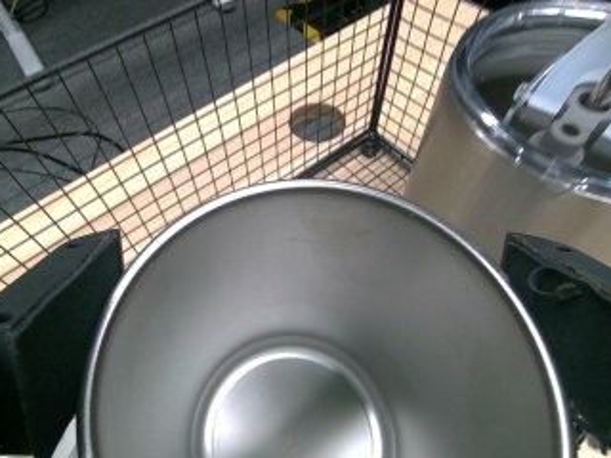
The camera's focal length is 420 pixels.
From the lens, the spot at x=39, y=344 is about 6.0cm away.
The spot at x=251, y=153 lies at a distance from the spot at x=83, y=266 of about 27.9cm.
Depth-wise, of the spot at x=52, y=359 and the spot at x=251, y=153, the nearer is the spot at x=52, y=359.
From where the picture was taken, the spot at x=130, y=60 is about 144.1cm away.
